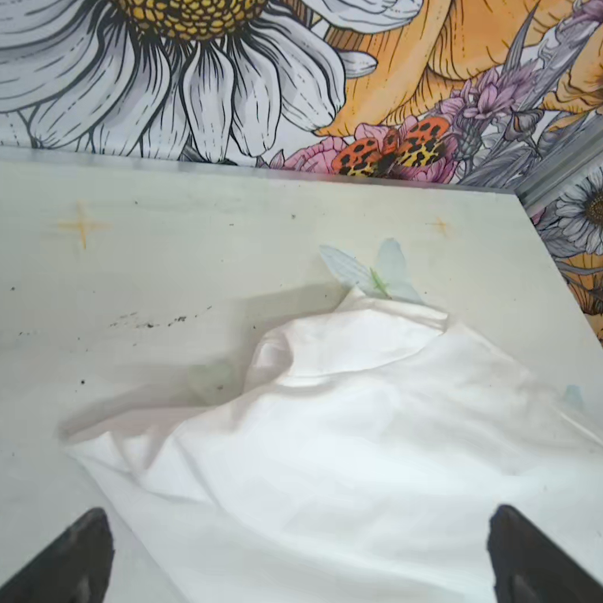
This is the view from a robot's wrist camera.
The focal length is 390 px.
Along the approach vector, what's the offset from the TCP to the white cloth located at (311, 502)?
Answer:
11.7 centimeters
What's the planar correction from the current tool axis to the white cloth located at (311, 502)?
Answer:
0.7 centimeters right, then 13.5 centimeters down
